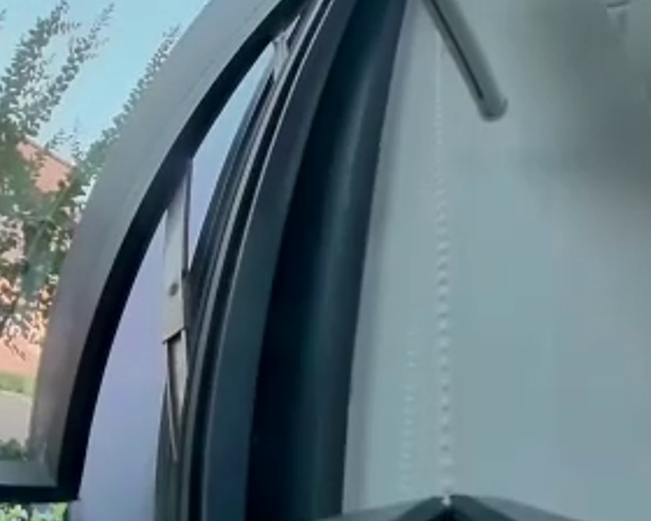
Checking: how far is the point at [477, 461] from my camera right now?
167 millimetres.
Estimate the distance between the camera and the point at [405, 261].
255 millimetres.
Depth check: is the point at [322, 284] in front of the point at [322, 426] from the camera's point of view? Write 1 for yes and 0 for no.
0
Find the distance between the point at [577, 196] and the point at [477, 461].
184 millimetres.
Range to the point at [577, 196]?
191 millimetres.
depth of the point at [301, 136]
288 millimetres.
